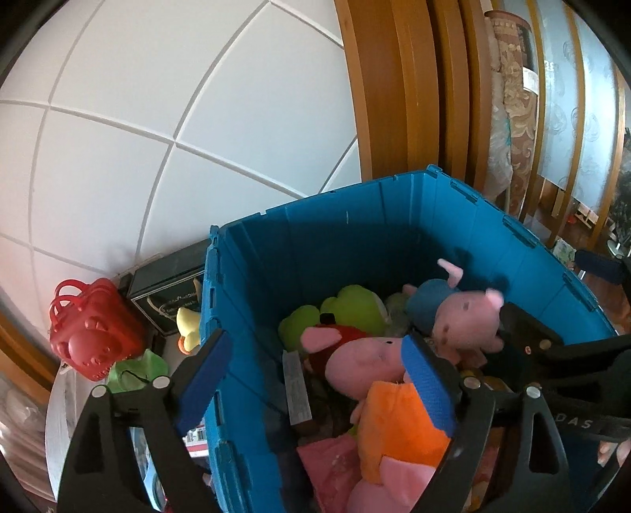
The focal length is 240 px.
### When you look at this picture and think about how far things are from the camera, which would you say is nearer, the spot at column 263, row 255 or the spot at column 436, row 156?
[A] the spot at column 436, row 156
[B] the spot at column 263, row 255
[B]

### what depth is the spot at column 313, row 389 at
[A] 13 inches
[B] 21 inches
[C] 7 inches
[A]

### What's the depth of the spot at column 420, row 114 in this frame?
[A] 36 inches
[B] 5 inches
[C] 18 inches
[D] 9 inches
[C]

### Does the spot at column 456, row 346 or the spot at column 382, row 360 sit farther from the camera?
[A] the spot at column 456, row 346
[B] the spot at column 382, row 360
[A]

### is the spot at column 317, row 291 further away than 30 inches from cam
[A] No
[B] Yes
[A]

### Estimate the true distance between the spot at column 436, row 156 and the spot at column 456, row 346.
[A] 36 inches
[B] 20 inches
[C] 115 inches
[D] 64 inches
[B]

